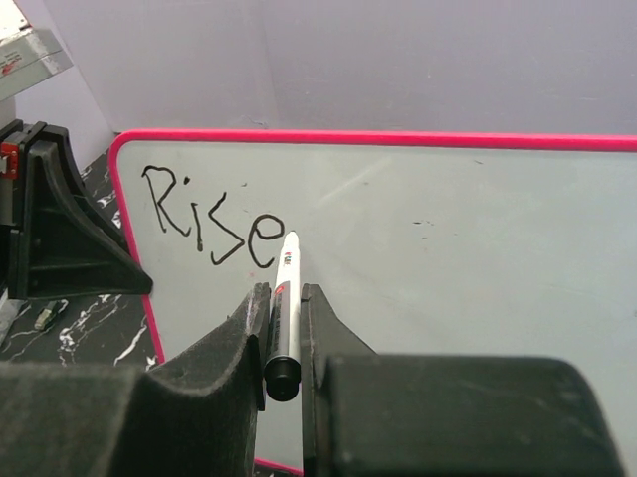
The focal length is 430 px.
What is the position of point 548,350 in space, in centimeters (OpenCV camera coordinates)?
(12.5, 6.1, 23.5)

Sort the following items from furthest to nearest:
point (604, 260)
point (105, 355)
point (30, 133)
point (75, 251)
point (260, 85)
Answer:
point (260, 85) > point (105, 355) > point (75, 251) > point (30, 133) > point (604, 260)

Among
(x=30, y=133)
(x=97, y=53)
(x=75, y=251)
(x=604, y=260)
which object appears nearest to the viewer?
(x=604, y=260)

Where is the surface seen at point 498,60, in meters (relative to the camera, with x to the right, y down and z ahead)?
(0.232, -0.231, 0.562)

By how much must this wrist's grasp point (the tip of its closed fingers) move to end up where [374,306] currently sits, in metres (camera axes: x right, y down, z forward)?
(0.045, 0.022, 0.112)

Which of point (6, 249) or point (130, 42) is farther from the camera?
point (130, 42)

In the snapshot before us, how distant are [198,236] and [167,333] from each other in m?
0.096

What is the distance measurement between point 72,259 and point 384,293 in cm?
20.0

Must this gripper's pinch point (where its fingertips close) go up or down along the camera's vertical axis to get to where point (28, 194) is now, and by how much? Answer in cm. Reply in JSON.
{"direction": "up", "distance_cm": 4.4}

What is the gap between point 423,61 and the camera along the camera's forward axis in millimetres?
596

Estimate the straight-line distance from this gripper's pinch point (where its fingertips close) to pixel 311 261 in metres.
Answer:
0.113

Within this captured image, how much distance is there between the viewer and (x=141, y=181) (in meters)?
0.274

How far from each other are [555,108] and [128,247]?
21.79 inches

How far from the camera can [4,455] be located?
0.029 metres

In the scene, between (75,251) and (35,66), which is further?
(75,251)

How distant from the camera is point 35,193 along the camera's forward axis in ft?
0.796

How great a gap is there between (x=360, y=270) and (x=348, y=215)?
35mm

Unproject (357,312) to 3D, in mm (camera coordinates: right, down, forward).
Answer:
(24, 46, 267)

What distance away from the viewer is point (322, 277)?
0.263 m

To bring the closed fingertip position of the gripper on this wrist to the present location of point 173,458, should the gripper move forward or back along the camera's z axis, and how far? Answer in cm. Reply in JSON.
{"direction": "back", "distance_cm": 10.9}

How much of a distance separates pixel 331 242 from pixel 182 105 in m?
0.655

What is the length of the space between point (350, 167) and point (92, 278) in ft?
0.625

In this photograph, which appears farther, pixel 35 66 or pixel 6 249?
pixel 6 249

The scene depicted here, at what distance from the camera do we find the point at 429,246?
23.4cm

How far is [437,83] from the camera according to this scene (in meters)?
0.609

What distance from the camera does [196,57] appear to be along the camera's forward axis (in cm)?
72.1

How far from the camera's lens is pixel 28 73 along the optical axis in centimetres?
21.8
